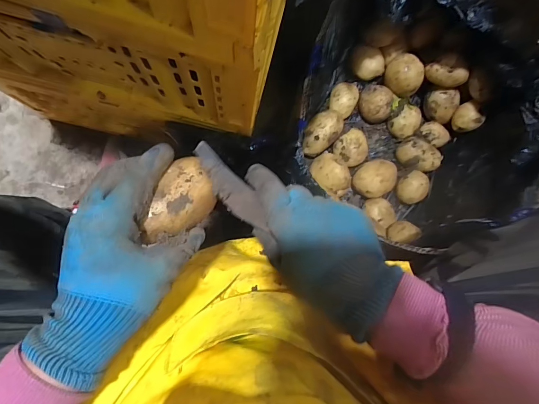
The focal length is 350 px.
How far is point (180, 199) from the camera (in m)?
0.27
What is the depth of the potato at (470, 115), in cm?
72.0
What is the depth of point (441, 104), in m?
0.71
